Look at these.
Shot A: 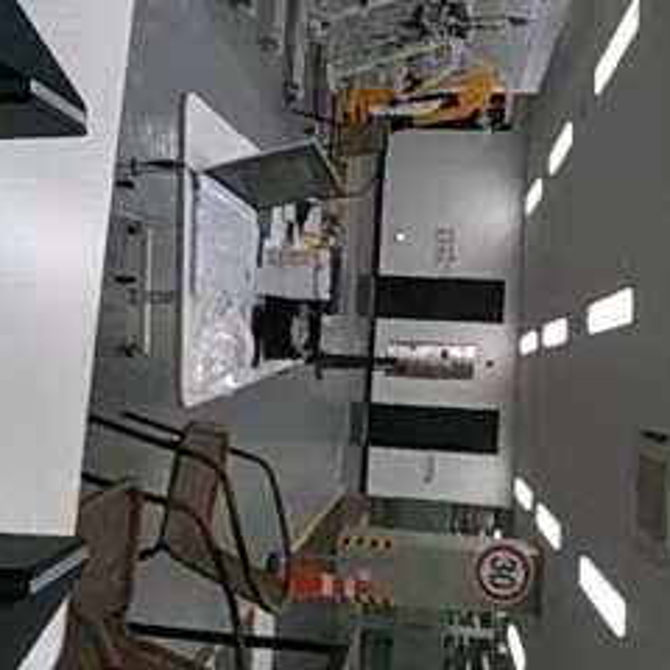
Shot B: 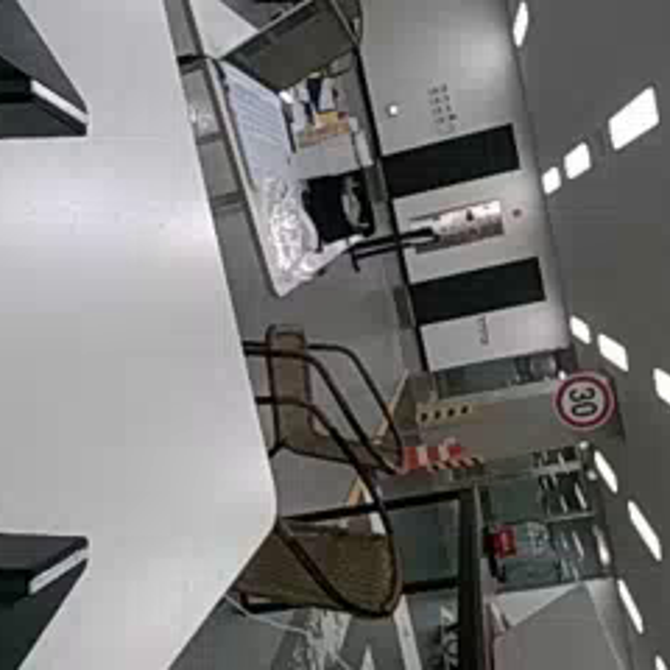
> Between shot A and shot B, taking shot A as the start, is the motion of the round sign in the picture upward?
yes
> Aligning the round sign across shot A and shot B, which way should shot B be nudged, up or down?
down
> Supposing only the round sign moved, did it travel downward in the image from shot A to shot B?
no
